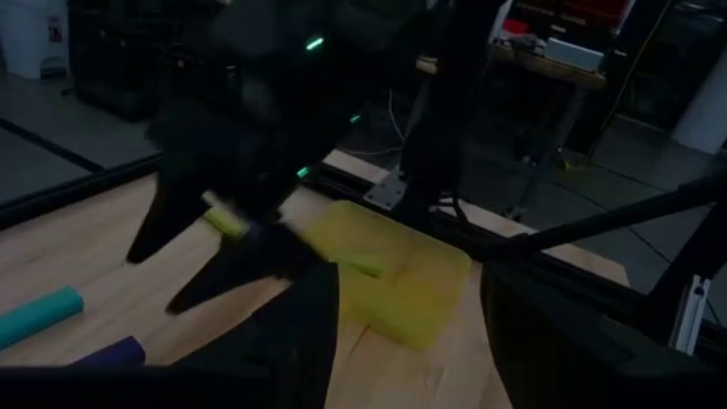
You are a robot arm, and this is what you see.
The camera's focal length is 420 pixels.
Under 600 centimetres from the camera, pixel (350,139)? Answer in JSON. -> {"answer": true}
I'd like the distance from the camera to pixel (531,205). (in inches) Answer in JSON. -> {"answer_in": 112.5}
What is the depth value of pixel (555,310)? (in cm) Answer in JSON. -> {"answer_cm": 7.5}
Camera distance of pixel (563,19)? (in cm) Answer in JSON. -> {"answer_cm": 316.8}
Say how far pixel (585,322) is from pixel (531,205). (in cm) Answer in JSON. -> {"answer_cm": 300.7}
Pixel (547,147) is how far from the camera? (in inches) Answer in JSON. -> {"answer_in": 107.9}
